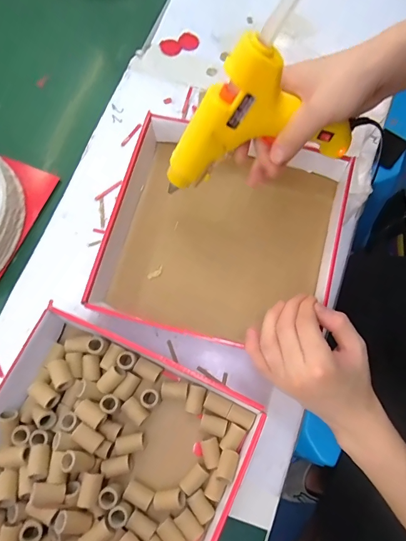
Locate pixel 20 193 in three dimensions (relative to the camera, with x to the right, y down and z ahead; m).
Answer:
(-0.213, -0.087, 0.449)

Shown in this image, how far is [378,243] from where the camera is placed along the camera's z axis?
40.08 inches

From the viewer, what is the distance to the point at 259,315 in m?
0.388

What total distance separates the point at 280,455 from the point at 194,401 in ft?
0.335

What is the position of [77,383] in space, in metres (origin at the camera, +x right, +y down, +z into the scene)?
(-0.121, 0.113, 0.350)

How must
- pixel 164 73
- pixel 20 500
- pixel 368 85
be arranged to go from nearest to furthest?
pixel 368 85 < pixel 20 500 < pixel 164 73

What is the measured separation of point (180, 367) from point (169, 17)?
507mm

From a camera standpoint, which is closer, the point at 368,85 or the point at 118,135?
the point at 368,85

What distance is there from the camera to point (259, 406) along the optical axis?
314 mm

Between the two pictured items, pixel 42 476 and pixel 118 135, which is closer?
pixel 42 476

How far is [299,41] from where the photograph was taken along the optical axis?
20.00 inches

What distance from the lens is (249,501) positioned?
0.319 metres

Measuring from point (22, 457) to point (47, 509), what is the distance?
0.050m

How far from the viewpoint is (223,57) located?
1.657ft

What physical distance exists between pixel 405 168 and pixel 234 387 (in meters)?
1.316

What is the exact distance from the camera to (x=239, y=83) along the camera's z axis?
284mm

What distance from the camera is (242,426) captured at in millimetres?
329

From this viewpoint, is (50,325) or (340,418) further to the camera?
(50,325)

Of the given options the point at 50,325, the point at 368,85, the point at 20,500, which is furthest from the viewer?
the point at 50,325

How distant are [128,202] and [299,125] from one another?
8.47 inches

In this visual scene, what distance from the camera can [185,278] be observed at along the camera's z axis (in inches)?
15.65

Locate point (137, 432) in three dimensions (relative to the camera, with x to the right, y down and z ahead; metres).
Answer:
(-0.062, 0.161, 0.340)

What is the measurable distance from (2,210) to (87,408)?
24.0 centimetres
